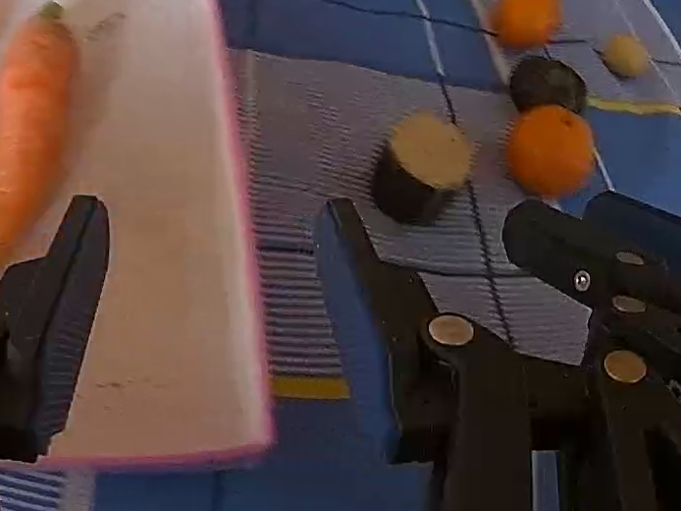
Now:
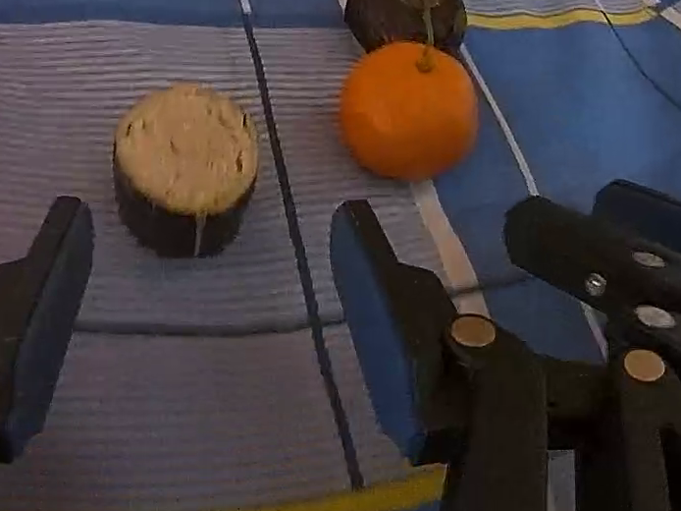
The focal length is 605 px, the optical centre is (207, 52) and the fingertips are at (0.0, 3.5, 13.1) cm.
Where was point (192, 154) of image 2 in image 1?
[437, 157]
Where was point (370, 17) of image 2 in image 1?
[527, 88]
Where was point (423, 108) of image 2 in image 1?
[564, 150]
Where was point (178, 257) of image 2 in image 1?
[406, 223]
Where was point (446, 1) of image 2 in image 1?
[577, 83]
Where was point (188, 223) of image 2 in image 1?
[426, 201]
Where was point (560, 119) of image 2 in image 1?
[642, 179]
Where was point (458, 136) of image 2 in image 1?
[582, 174]
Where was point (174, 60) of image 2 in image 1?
[397, 99]
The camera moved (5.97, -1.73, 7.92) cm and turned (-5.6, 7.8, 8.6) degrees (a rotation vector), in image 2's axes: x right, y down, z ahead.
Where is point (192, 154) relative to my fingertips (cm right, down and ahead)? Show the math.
Match in image 1: (437, 157)
Lens distortion: too large to triangulate
Depth by eye ≈ 13.7 cm
Right of the camera = (x − centre x) × depth ÷ focal length = (192 − 207) × 13.7 ÷ 605 = -0.3 cm
Down from the camera = (y − centre y) × depth ÷ focal length = (154 − 52) × 13.7 ÷ 605 = 2.3 cm
Offset = (right, down, depth) − fingertips = (-0.3, 2.3, 13.7) − (0.0, 3.5, 13.1) = (-0.3, -1.2, 0.6) cm
Between the fingers? maybe
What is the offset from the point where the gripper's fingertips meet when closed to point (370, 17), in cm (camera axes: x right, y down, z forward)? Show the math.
Match in image 1: (527, 88)
Lens distortion: too large to triangulate
Depth by eye ≈ 19.3 cm
Right of the camera = (x − centre x) × depth ÷ focal length = (370 − 207) × 19.3 ÷ 605 = 5.2 cm
Down from the camera = (y − centre y) × depth ÷ focal length = (17 − 52) × 19.3 ÷ 605 = -1.1 cm
Offset = (right, down, depth) − fingertips = (5.2, -1.1, 19.3) − (0.0, 3.5, 13.1) = (5.2, -4.6, 6.2) cm
Between the fingers? no
